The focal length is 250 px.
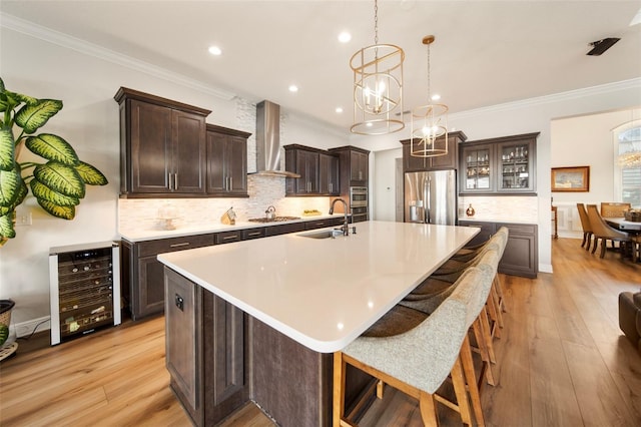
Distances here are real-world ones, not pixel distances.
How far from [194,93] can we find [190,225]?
191 centimetres

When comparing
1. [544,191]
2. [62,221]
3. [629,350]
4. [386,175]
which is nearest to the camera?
[629,350]

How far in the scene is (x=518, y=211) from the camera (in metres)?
4.60

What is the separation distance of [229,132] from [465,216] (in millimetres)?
4555

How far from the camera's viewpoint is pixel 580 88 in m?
3.99

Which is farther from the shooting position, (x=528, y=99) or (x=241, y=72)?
(x=528, y=99)

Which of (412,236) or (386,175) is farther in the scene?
(386,175)

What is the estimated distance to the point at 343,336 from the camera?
74cm

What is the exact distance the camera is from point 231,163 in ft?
12.6

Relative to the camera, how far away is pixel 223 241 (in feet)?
11.1

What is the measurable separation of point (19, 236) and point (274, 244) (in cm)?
252

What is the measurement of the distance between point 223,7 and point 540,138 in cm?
508

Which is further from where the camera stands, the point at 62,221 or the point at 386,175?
the point at 386,175

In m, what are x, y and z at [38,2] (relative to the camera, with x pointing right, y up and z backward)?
(-2.44, 1.83, -2.21)

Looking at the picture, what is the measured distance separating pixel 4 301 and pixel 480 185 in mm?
6407

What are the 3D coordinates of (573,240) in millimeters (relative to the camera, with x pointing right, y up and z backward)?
(6960, -730, -7016)

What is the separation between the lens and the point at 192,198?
3.61m

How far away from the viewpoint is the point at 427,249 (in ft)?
6.26

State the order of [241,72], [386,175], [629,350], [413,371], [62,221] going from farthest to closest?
[386,175], [241,72], [62,221], [629,350], [413,371]

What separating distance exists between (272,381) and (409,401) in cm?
91

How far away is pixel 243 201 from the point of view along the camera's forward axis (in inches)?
172

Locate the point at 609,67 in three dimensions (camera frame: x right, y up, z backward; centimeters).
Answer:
(378, 191, -333)

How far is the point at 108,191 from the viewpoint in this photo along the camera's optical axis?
2.95 m
